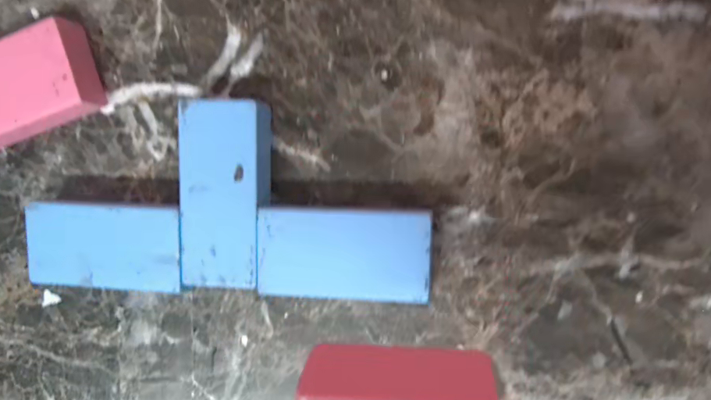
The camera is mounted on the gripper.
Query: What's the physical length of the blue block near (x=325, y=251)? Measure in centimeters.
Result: 5.9
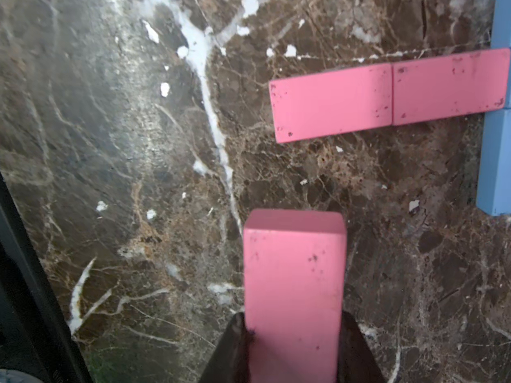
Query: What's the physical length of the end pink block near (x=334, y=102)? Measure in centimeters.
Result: 6.0
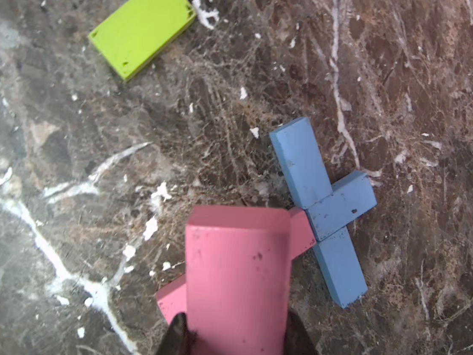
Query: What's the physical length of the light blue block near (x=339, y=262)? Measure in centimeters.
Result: 5.9
